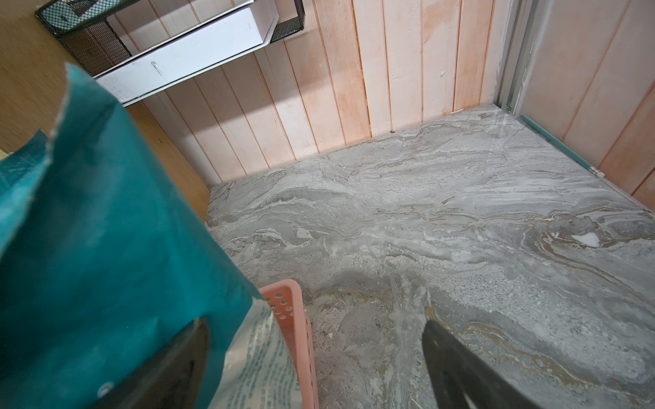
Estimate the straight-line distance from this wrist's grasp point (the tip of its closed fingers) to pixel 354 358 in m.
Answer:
0.202

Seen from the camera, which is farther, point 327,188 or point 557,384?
point 327,188

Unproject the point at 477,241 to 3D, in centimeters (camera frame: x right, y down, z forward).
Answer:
(21.5, 4.9, 30.1)

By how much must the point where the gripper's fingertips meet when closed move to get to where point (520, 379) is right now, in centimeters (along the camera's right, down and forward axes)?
(18.5, 9.9, 11.2)

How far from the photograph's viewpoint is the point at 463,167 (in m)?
0.394

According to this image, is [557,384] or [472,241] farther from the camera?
[472,241]

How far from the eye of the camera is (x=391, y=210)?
1.243 ft

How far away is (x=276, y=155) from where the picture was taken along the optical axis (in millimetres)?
568

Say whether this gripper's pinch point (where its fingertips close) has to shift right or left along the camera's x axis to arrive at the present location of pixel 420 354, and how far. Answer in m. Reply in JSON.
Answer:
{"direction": "right", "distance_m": 0.111}

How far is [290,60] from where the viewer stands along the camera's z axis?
0.443 meters

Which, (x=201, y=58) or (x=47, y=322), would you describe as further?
(x=201, y=58)

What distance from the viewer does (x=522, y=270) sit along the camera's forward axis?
0.263 m

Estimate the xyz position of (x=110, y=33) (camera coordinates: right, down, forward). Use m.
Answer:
(-0.327, -0.251, 0.365)

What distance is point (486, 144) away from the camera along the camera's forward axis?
0.412 metres

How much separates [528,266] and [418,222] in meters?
0.129

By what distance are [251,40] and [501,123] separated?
1.517 feet

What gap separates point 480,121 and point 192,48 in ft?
1.703

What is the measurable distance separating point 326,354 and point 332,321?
0.116 ft

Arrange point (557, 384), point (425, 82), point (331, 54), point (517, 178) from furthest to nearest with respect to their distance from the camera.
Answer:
1. point (425, 82)
2. point (331, 54)
3. point (517, 178)
4. point (557, 384)

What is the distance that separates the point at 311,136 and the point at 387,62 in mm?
208

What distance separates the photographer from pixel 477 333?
23.8cm

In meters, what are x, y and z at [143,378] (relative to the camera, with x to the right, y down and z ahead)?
(-0.047, 0.045, 0.062)

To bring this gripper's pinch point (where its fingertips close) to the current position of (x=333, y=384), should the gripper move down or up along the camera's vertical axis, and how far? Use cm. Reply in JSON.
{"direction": "down", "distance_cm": 13.3}

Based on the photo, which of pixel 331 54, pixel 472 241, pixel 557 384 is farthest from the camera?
pixel 331 54

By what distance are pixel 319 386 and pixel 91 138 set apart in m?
0.283

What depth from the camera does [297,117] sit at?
512 mm

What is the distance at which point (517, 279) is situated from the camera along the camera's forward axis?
25.8 centimetres
